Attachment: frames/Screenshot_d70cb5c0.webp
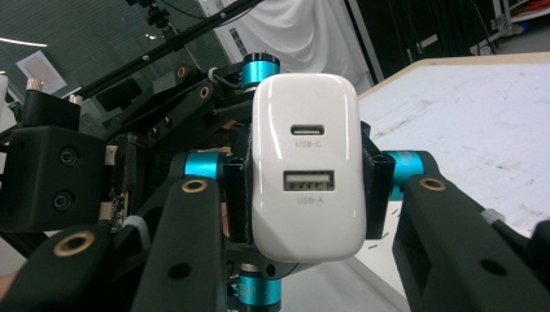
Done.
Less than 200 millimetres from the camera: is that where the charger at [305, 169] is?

Yes.

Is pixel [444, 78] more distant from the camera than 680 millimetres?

No.

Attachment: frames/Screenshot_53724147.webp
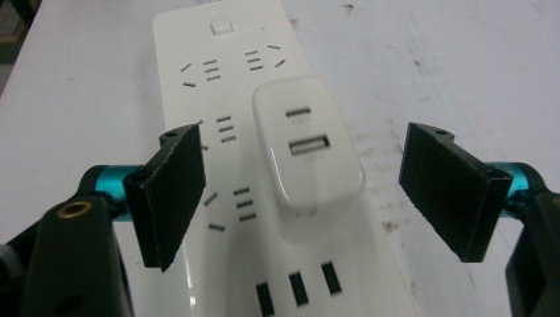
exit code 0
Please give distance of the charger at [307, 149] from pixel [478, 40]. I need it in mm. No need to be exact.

213 millimetres.

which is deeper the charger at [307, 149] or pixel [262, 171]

Pixel [262, 171].

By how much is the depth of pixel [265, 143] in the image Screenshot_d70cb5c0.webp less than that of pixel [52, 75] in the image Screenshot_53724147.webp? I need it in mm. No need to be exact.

123 millimetres.

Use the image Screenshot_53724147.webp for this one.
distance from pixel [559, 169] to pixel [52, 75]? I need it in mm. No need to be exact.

339 millimetres.

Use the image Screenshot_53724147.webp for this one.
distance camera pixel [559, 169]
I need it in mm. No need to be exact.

169 millimetres.

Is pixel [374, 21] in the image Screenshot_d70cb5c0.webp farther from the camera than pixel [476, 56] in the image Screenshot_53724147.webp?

Yes.

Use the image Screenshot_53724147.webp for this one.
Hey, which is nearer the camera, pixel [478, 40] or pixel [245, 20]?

Pixel [245, 20].

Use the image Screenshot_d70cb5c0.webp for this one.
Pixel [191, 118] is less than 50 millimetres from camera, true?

No.

